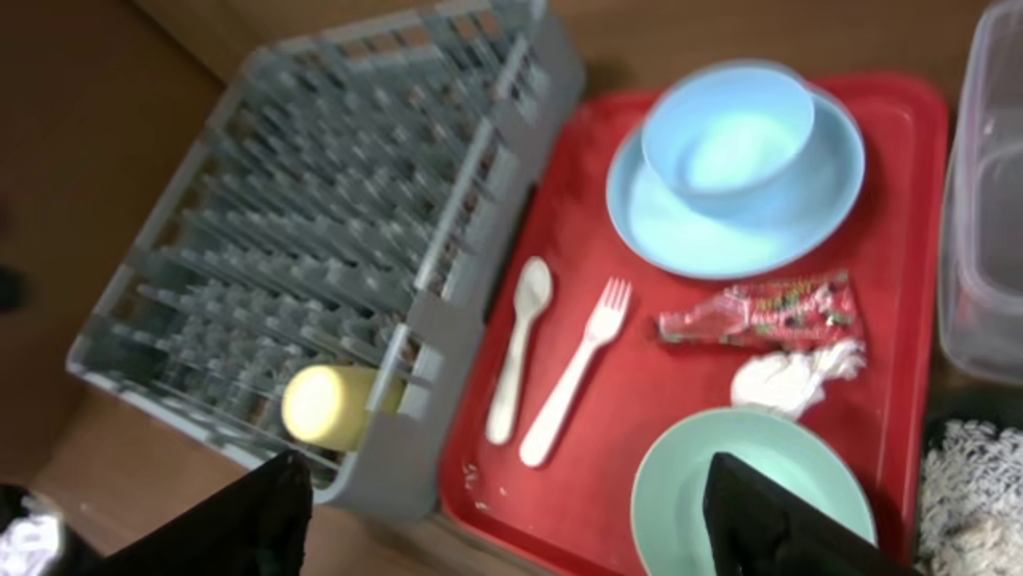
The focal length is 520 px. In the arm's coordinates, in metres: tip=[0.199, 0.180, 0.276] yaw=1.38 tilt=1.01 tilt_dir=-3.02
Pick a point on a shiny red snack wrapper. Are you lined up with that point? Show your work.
Shiny red snack wrapper: at (790, 314)
Going straight down, the gripper lands at: (710, 544)
Gap right in the picture: about 0.077 m
Gap up in the picture: about 0.139 m
Picture right, in the arm's axes = (cos(yaw), sin(yaw)) = (cos(1.38), sin(1.38)) = (0.190, 0.982)
Picture up, in the arm's axes = (-sin(yaw), cos(yaw)) = (-0.982, 0.190)
Move = gap right * picture right + gap up * picture up = 0.077 * (0.190, 0.982) + 0.139 * (-0.982, 0.190) = (-0.122, 0.102) m
Goal = tip + move = (0.199, 0.180) + (-0.122, 0.102) = (0.077, 0.282) m
Length of the move = sqrt((-0.122)^2 + 0.102^2) = 0.159 m
Lined up (within 0.02 m)? 0.159 >= 0.02, so no
